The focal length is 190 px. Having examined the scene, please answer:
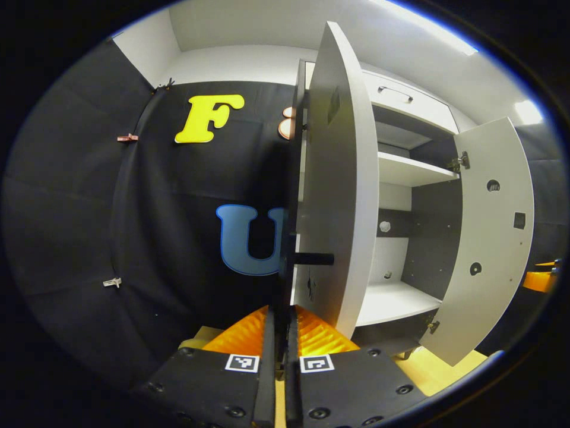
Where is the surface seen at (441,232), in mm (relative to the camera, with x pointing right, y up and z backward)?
(533, -67, -483)

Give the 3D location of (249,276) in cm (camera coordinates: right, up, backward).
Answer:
(-13.8, -27.3, -69.2)

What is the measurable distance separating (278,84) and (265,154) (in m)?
0.486

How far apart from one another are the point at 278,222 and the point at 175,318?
70.0 cm

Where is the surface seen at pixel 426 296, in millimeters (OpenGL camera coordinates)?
(491, -320, -459)

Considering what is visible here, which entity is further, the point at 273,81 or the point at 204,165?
the point at 273,81

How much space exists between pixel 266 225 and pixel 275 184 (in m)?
0.181

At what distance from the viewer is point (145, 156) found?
62.3 cm

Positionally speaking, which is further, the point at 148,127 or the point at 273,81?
the point at 273,81

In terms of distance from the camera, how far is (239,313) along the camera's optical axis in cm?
68.6

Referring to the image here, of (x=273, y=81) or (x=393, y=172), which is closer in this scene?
(x=393, y=172)

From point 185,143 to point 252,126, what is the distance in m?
0.297

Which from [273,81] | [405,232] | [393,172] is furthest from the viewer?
[273,81]

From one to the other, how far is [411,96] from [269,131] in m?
0.575

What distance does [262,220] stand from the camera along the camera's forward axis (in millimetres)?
709

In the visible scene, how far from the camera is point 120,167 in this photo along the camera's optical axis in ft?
1.852

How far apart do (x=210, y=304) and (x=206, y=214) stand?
16.81 inches

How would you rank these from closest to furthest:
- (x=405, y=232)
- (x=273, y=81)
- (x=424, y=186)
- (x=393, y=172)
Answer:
(x=393, y=172) → (x=424, y=186) → (x=405, y=232) → (x=273, y=81)

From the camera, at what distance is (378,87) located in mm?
347

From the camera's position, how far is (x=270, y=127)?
73.2cm

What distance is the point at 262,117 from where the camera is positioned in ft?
2.386

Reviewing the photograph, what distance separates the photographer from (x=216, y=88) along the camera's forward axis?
699 millimetres

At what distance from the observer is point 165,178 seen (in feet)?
2.144
